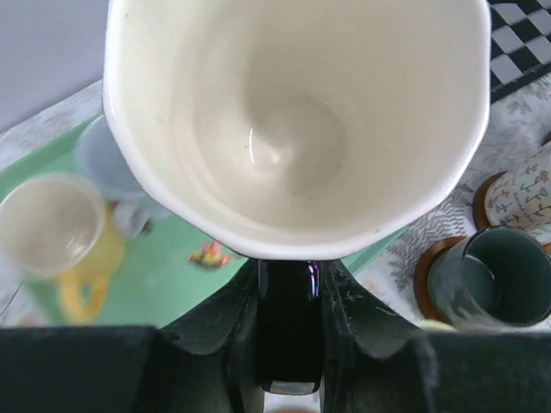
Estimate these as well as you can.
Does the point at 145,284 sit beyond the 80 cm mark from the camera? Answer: nope
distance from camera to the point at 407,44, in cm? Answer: The depth of the point at 407,44 is 10.9 cm.
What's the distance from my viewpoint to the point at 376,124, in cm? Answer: The estimated depth of the point at 376,124 from the camera is 13.4 cm.
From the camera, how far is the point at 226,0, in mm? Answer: Along the camera's viewing axis, the point at 226,0 is 114 mm out.
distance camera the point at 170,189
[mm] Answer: The point at 170,189 sits 87 mm from the camera.
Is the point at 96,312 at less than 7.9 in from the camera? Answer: nope
